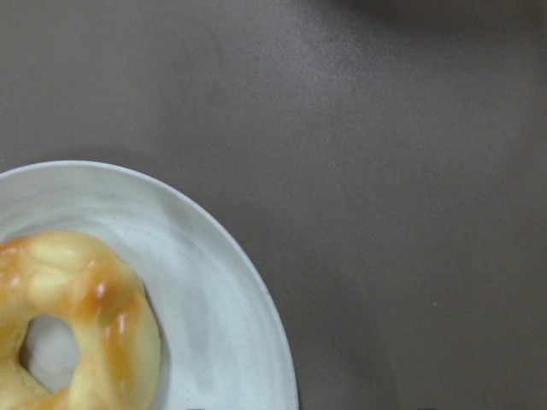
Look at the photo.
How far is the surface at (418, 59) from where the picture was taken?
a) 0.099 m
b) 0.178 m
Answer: b
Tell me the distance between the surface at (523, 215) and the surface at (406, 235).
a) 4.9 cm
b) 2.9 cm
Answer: a
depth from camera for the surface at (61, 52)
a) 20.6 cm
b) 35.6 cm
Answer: a
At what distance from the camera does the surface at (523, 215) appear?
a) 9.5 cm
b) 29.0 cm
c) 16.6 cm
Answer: c
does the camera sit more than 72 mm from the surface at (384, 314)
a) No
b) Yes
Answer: b
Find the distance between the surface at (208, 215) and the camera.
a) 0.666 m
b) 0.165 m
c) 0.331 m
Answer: b
